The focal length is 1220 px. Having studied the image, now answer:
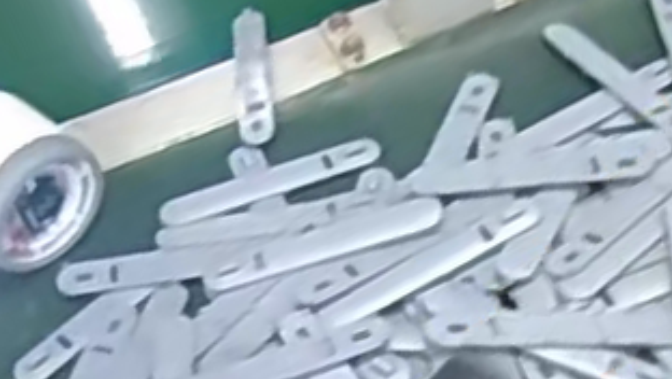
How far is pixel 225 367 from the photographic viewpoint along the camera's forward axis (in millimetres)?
447

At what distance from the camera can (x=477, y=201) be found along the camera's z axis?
1.568ft

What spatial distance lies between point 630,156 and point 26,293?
0.805 feet

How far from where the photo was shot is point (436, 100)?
53.2 centimetres

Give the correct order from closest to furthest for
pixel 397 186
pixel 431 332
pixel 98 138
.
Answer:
pixel 431 332
pixel 397 186
pixel 98 138

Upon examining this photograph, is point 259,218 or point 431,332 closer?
point 431,332

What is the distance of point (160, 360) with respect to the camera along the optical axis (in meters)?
0.454

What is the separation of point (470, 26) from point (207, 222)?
0.154 metres

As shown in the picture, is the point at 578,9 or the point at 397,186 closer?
the point at 397,186

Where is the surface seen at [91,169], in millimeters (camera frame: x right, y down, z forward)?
(-100, -8, 498)

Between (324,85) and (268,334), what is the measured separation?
0.138 meters

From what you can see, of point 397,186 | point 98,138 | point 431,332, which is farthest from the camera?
point 98,138

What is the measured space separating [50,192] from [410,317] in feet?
0.510

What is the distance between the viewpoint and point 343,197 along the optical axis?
49.6cm

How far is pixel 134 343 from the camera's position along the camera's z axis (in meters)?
0.463

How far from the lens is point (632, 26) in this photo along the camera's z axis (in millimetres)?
546

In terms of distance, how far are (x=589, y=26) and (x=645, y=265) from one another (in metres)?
0.142

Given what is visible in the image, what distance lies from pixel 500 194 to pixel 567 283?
50 mm

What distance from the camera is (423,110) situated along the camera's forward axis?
530mm

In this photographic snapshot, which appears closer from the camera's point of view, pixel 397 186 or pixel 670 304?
pixel 670 304

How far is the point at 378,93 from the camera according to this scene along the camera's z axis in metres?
0.541

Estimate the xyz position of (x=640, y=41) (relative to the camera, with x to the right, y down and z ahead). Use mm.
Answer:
(132, -64, 540)

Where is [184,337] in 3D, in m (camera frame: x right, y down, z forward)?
(-0.057, 0.056, 0.459)
